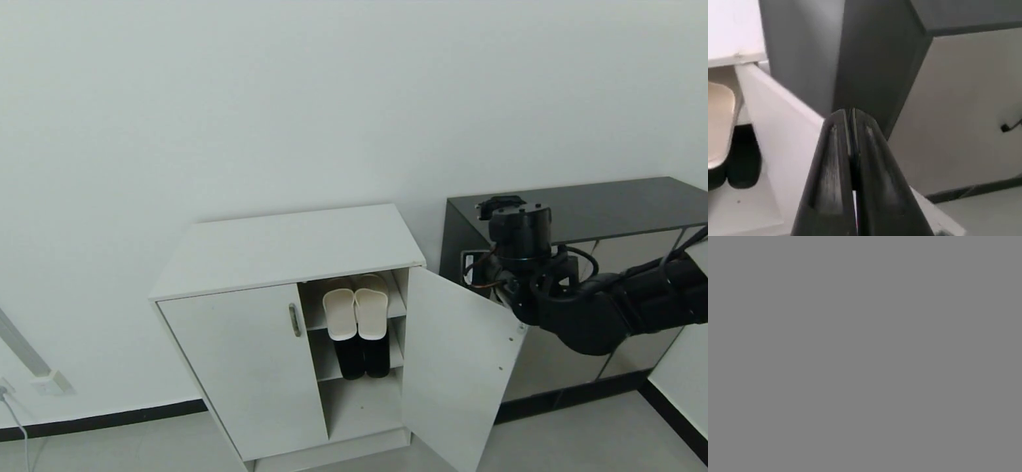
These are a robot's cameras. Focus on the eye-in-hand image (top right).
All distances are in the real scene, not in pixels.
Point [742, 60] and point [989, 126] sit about 19.7 in from each other.
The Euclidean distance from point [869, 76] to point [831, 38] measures 8.8 in.
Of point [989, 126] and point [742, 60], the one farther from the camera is point [989, 126].
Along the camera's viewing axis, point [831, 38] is 29.4 in out.
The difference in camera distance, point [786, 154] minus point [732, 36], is 3.5 in.
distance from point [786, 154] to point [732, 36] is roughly 6.6 in
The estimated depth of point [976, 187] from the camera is 43.9 in.
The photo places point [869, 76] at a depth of 22.8 in.
